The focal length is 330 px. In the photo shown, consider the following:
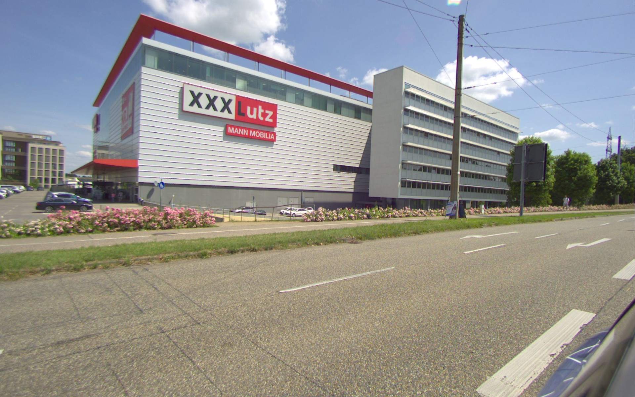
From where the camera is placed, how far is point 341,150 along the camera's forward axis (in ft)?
251

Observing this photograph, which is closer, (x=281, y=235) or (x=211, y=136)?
(x=281, y=235)

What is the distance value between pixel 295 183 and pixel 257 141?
11.7 m

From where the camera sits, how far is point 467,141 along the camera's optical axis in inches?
3116

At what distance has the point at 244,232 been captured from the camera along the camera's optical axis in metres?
11.3

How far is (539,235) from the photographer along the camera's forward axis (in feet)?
43.7

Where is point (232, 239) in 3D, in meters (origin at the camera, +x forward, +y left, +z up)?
(9.39, 2.31, -1.23)

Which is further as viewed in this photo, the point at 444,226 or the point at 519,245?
the point at 444,226

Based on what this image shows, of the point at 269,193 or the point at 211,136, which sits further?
the point at 269,193

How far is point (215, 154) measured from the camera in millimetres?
57527

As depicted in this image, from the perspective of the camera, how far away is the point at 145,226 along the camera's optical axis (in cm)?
1191

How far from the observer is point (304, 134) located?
228ft

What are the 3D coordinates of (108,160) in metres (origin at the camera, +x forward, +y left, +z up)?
(47.59, 29.73, 4.79)

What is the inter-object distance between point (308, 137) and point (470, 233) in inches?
2300

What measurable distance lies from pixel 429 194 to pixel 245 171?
38401 millimetres

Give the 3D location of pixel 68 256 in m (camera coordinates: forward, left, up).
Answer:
(6.68, 4.97, -1.22)

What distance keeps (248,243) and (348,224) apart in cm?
698

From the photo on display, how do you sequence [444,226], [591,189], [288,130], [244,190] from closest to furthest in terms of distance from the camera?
[444,226] < [591,189] < [244,190] < [288,130]

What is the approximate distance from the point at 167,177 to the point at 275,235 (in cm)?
4796

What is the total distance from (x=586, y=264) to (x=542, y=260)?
0.80 metres

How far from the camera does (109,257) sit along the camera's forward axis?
22.5 feet

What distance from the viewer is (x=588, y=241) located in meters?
11.6

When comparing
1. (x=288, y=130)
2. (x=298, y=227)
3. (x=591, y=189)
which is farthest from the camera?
(x=288, y=130)
